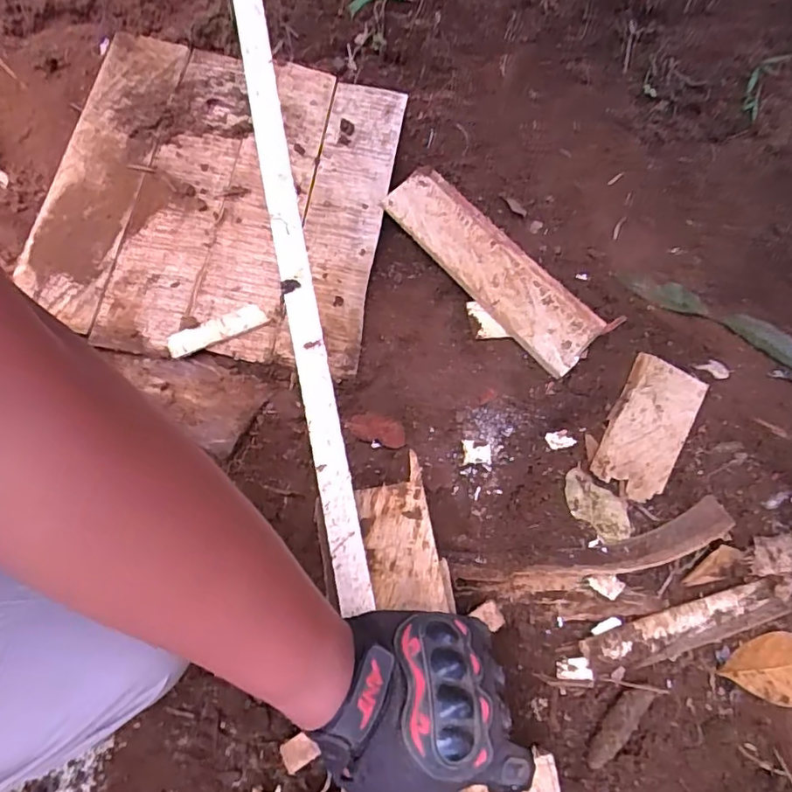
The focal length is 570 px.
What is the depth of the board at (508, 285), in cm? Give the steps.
Endpoints: (397, 188), (583, 353)
Physical size ≈ 27.7 cm
Size in pixels = sqrt((583 - 397)^2 + (353 - 188)^2) = 249 px
Distance = focal length * physical size / size in pixels = 570 * 27.7 / 249 = 63.4 cm
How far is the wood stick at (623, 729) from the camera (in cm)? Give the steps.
Endpoints: (642, 689), (591, 769)
Physical size ≈ 7.3 cm
Size in pixels = sqrt((642 - 591)^2 + (769 - 689)^2) = 95 px
Distance = focal length * physical size / size in pixels = 570 * 7.3 / 95 = 43.8 cm
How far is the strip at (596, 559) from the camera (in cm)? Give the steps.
Endpoints: (461, 590), (732, 517)
Physical size ≈ 24.5 cm
Size in pixels = sqrt((732 - 461)^2 + (590 - 517)^2) = 281 px
Distance = focal length * physical size / size in pixels = 570 * 24.5 / 281 = 49.7 cm
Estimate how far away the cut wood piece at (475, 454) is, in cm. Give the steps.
Endpoints: (463, 453), (491, 453)
Physical size ≈ 2.7 cm
Size in pixels = 491 - 463 = 28 px
Distance = focal length * physical size / size in pixels = 570 * 2.7 / 28 = 55.0 cm
